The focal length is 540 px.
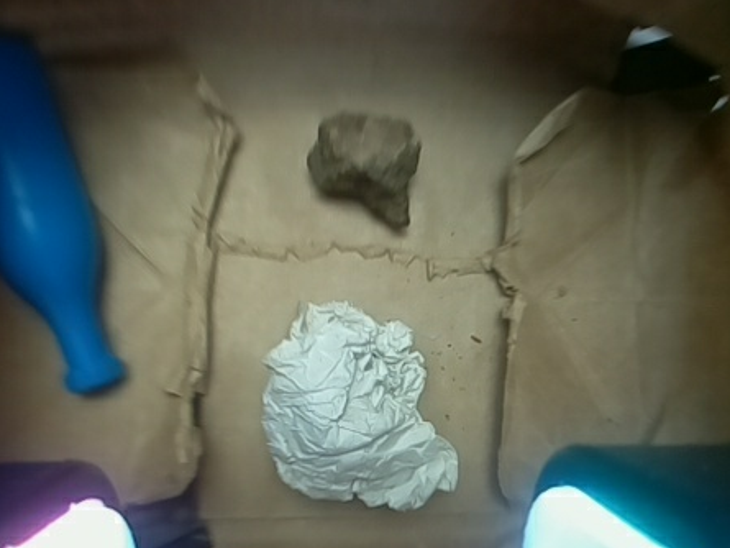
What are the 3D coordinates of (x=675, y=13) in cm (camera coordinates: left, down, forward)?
(-8.2, -6.9, 14.6)

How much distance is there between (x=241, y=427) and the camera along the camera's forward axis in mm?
177

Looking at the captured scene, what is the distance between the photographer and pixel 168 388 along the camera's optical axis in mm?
167

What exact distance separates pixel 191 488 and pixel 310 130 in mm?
131

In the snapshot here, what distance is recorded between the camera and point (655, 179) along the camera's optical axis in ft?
0.664

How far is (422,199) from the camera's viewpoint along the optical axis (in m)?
0.200

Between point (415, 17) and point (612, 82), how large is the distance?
0.077m

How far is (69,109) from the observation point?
0.177 metres

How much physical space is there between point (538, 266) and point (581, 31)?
0.278 ft

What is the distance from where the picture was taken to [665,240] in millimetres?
202

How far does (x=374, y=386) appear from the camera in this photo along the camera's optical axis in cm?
15.4

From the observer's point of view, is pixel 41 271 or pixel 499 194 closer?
pixel 41 271

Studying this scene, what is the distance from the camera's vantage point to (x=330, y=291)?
0.190 meters

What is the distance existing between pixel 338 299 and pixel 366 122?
0.196ft

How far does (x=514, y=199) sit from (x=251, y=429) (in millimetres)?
119

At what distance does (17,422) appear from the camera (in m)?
0.163

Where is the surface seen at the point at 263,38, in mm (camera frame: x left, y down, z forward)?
(35, -83, 191)

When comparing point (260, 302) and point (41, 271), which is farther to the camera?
point (260, 302)

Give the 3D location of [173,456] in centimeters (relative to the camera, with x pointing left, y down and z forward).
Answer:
(6.1, 5.8, 16.4)

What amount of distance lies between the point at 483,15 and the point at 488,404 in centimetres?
13.7

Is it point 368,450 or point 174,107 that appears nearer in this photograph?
point 368,450
